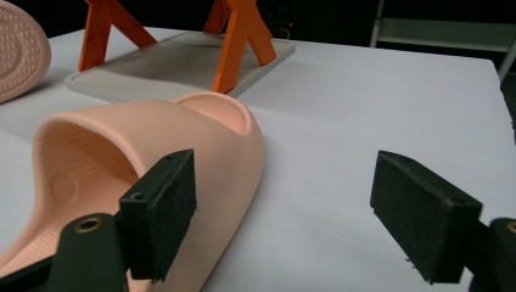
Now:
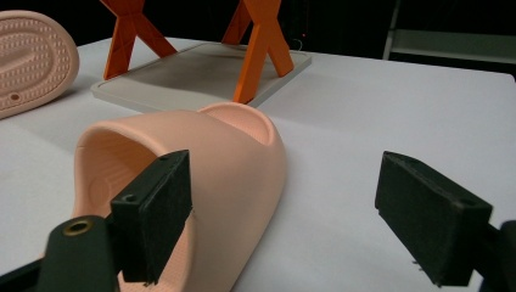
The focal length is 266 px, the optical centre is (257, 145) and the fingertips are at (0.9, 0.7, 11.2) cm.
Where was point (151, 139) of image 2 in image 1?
[111, 130]
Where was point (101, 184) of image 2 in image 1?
[65, 179]
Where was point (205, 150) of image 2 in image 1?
[173, 141]
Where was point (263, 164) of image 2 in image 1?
[239, 154]
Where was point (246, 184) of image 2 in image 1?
[219, 174]
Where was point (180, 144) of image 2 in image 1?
[146, 135]
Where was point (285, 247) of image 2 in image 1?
[263, 237]
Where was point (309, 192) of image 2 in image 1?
[289, 182]
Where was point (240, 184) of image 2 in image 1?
[212, 175]
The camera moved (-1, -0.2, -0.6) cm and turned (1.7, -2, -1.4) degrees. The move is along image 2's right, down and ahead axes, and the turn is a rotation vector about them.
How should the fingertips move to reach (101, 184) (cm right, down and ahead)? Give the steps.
Same point in image 1: (65, 179)
Lens distortion: small
With the camera's turn undone = (65, 179) rotated by (-1.7, 2, 1.4) degrees = (77, 182)
Parallax in x = 77 - 101 = -24 px
Pixels from centre = 77 - 257 = -180 px
Depth = (focal length · move right - pixels from centre · move ahead) / parallax = (266 · (-1) - (-180) · (-0.6)) / (-24) = (-266 - 108) / (-24) = -374 / (-24) = 15.6 cm
Right of the camera ≈ -9.3 cm
Down from the camera ≈ 2.3 cm
From the fingertips = (right, down, depth) - fingertips = (-9.3, 2.3, 15.6) - (0.9, 0.7, 11.2) = (-10.2, 1.6, 4.4) cm
Between the fingers? no
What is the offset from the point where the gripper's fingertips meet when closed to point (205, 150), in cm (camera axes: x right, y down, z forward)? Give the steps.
Same point in image 1: (173, 141)
Lens distortion: small
With the camera's turn undone = (173, 141) rotated by (-1.7, 2, 1.4) degrees = (183, 147)
Parallax in x = 183 - 205 = -22 px
Pixels from centre = 183 - 257 = -74 px
Depth = (focal length · move right - pixels from centre · move ahead) / parallax = (266 · (-1) - (-74) · (-0.6)) / (-22) = (-266 - 44.4) / (-22) = -310.4 / (-22) = 14.1 cm
Right of the camera = (x - centre x) · depth / focal length = (205 - 257) · 14.1 / 266 = -2.8 cm
Down from the camera = (y - centre y) · depth / focal length = (150 - 145) · 14.1 / 266 = 0.3 cm
From the fingertips = (right, down, depth) - fingertips = (-2.8, 0.3, 14.1) - (0.9, 0.7, 11.2) = (-3.7, -0.4, 2.9) cm
Between the fingers? no
